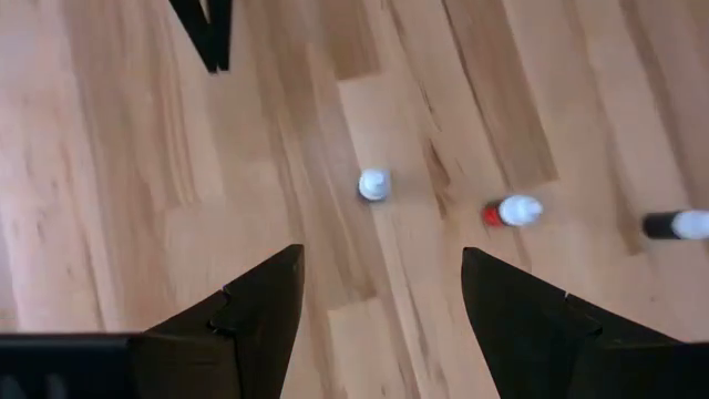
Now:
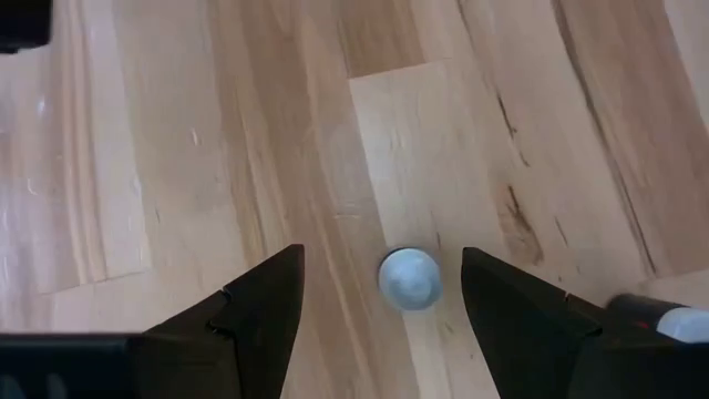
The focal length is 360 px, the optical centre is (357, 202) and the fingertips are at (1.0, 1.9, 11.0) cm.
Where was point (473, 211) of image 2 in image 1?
[410, 157]
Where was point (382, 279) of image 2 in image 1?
[359, 191]
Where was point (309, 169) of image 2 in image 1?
[317, 140]
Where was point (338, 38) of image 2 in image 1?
[329, 57]
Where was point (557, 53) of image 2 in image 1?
[453, 56]
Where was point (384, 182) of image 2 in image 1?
[361, 146]
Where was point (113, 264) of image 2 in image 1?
[200, 191]
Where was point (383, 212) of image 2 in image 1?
[361, 163]
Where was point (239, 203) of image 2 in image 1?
[276, 158]
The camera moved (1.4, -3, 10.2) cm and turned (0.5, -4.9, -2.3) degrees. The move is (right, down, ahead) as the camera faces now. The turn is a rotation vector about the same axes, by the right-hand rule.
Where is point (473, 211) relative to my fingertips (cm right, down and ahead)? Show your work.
Match in image 1: (410, 157)
Lens distortion: small
With the camera's turn undone = (410, 157) rotated by (-0.5, 4.9, 2.3) degrees = (444, 162)
Parallax in y = 162 − 211 = -49 px
Pixels from centre = 162 − 202 = -40 px
Depth = (focal length × move down − pixels from centre × move ahead) / parallax = (360 × (-3) − (-40) × 10.2) / (-49) = (-1080 − (-408)) / (-49) = -672 / (-49) = 13.7 cm
Right of the camera = (x − centre x) × depth / focal length = (473 − 357) × 13.7 / 360 = 4.4 cm
Down from the camera = (y − centre y) × depth / focal length = (211 − 202) × 13.7 / 360 = 0.3 cm
From the fingertips = (right, down, depth) − fingertips = (4.4, 0.3, 13.7) − (1.0, 1.9, 11.0) = (3.4, -1.6, 2.7) cm
Would the fingertips close on that exact spot? no
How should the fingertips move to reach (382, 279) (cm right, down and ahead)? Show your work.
Match in image 1: (359, 191)
Lens distortion: small
With the camera's turn undone = (359, 191) rotated by (-0.5, 4.9, 2.3) degrees = (390, 195)
Parallax in y = 195 − 279 = -84 px
Pixels from centre = 195 − 202 = -7 px
Depth = (focal length × move down − pixels from centre × move ahead) / parallax = (360 × (-3) − (-7) × 10.2) / (-84) = (-1080 − (-71.4)) / (-84) = -1008.6 / (-84) = 12.0 cm
Right of the camera = (x − centre x) × depth / focal length = (382 − 357) × 12.0 / 360 = 0.8 cm
Down from the camera = (y − centre y) × depth / focal length = (279 − 202) × 12.0 / 360 = 2.6 cm
From the fingertips = (right, down, depth) − fingertips = (0.8, 2.6, 12.0) − (1.0, 1.9, 11.0) = (-0.2, 0.7, 1.0) cm
Would the fingertips close on that exact spot? maybe
